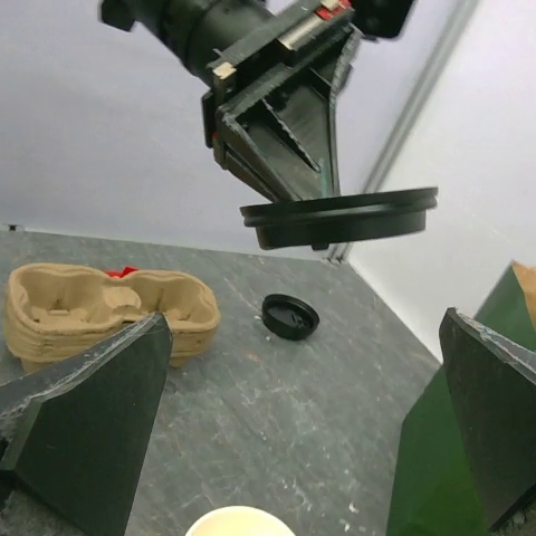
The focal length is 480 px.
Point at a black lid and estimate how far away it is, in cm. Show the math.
Position in the image: (289, 317)
Endpoints: (262, 309), (316, 327)
Size in the image = sqrt((316 - 262)**2 + (327 - 309)**2) = 57 px
True size ~ 8.8 cm
Depth = focal length * true size / size in the image = 480 * 8.8 / 57 = 74.1 cm
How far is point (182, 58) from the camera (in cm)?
28.2
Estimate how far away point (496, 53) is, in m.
0.840
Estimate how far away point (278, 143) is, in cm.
26.2
